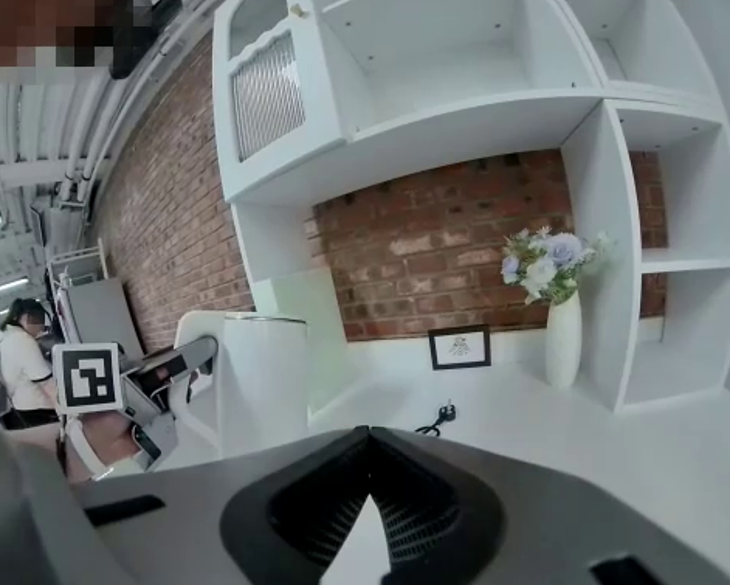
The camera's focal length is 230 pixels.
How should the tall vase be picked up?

Grip it gently around its body and keep it upright so that it doesn't tip or drop its flowers.

Estimate the camera's range to the point at (426, 211). (Unit: meters) A rough figure will do.

0.63

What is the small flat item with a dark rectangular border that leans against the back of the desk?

A small picture frame

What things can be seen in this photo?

A white desk with shelves, a vase of flowers, a small framed picture, a black cable with a plug, a large white container with a handle, a brick wall, a square black-and-white marker and a person in the background.

